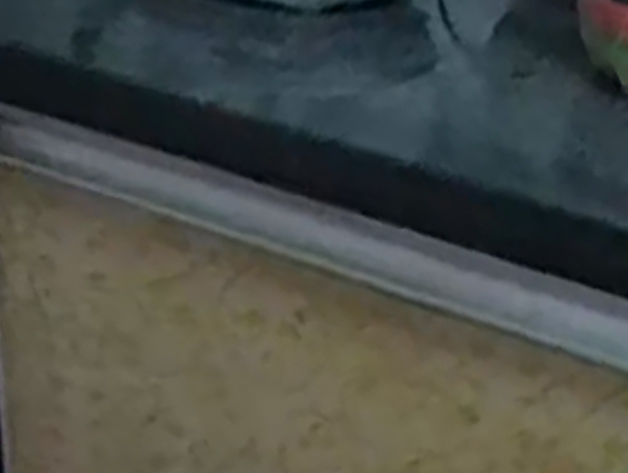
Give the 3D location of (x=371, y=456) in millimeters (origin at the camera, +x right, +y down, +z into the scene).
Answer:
(31, 118, 676)

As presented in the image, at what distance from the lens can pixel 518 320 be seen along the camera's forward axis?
59.9cm

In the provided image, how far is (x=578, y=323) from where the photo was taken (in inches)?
22.83

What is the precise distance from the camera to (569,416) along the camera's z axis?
59.7 cm

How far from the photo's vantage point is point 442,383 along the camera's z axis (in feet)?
2.07

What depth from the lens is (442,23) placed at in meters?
0.86

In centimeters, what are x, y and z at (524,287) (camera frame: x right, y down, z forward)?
(9.8, 2.4, 58.9)

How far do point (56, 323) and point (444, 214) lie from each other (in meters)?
0.28

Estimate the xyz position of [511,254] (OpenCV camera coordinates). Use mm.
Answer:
(91, 8, 584)

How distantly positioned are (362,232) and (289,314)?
0.07 metres

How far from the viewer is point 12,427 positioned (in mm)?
860

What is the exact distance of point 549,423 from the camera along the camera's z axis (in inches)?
23.82

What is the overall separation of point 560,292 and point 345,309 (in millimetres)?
121

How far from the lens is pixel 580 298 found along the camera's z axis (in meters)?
0.57

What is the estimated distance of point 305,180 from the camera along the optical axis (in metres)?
0.63
